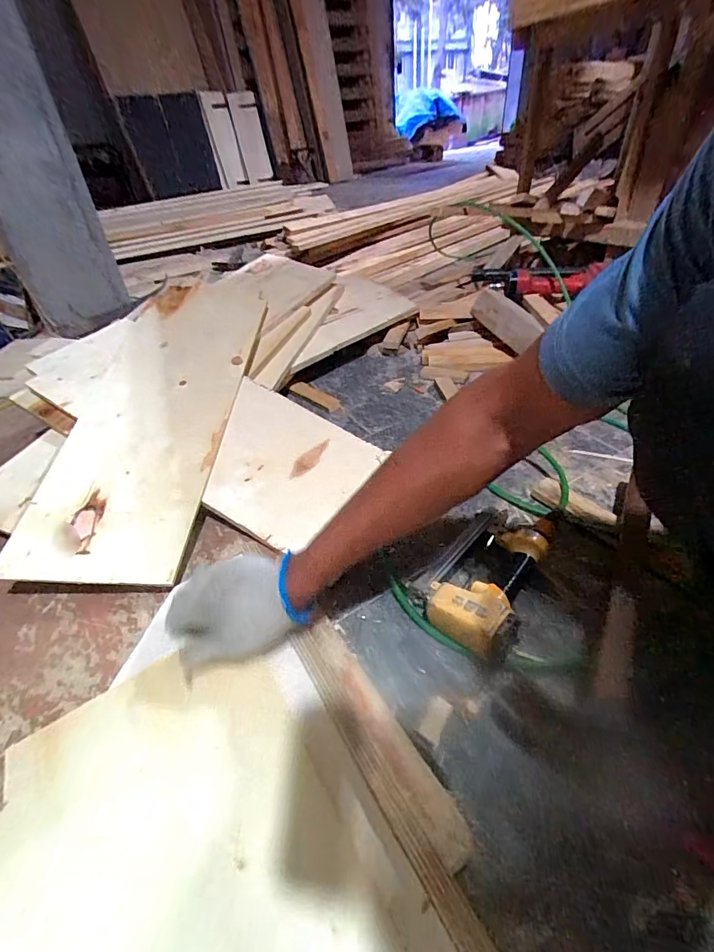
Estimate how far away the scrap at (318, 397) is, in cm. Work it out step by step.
Endpoints: (292, 384), (339, 409)
Physical span ≈ 11.3 cm
Span in the image = sqrt((339 - 292)^2 + (409 - 384)^2) = 53 px
Focal length ≈ 420 px
Distance = focal length * physical span / span in the image = 420 * 11.3 / 53 = 89.5 cm
